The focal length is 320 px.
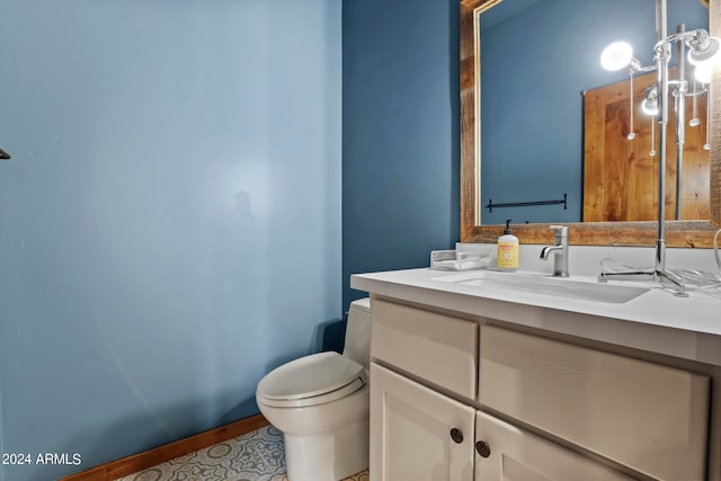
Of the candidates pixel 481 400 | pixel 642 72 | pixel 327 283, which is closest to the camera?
pixel 481 400

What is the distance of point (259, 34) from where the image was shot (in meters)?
1.58

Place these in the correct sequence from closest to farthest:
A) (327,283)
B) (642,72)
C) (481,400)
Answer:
(481,400), (642,72), (327,283)

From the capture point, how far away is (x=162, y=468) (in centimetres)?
134

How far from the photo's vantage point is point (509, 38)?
1200 mm

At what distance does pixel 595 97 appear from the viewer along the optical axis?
3.28 feet

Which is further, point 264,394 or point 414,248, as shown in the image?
point 414,248

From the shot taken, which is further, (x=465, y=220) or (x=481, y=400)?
(x=465, y=220)

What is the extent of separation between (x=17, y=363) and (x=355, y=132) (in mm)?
1722

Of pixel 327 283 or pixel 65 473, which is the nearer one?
pixel 65 473

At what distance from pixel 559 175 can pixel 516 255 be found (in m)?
0.31

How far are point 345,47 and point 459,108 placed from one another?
0.95m

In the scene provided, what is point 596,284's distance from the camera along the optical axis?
0.83 meters

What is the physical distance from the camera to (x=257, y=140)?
5.20 feet

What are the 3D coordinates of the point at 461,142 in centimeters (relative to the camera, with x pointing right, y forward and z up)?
(41, 131, 40)

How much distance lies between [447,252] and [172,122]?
128 centimetres

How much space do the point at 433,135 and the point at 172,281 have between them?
130 centimetres

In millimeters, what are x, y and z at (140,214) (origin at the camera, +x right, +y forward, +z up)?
(-907, 1314, 107)

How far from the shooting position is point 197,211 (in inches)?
56.5

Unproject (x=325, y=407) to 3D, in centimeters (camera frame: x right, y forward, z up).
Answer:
(-12, 112, -58)

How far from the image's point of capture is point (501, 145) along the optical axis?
1234mm

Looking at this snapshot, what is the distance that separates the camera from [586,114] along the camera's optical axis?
1016 mm

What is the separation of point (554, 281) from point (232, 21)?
1.74 m
